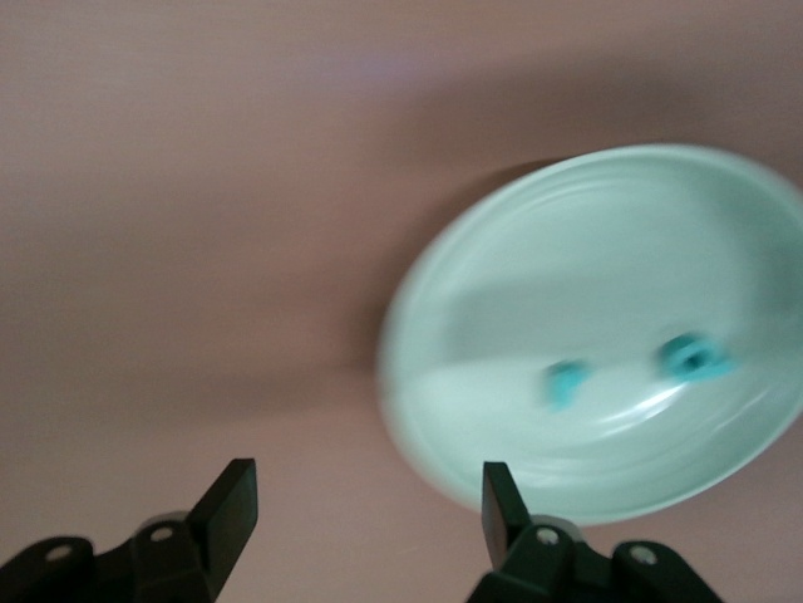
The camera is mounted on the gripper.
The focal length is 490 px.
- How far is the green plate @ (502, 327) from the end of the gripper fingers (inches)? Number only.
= 4.1
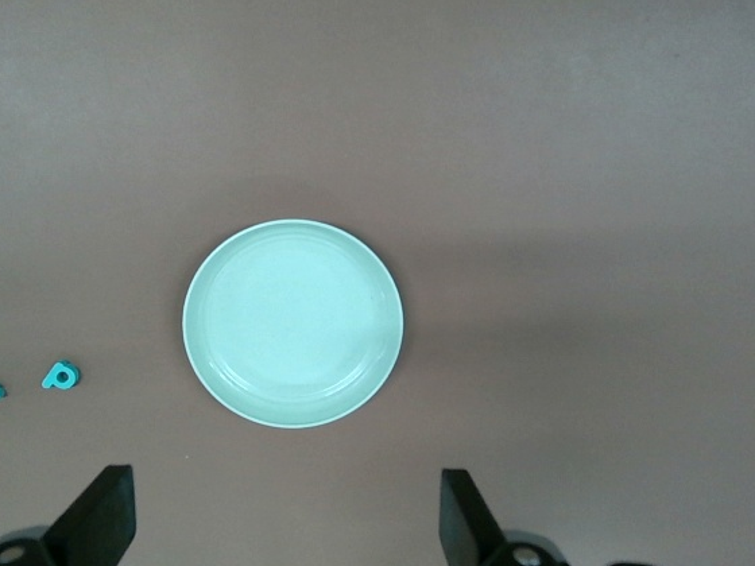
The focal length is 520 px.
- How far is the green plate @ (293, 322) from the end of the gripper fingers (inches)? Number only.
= 13.2
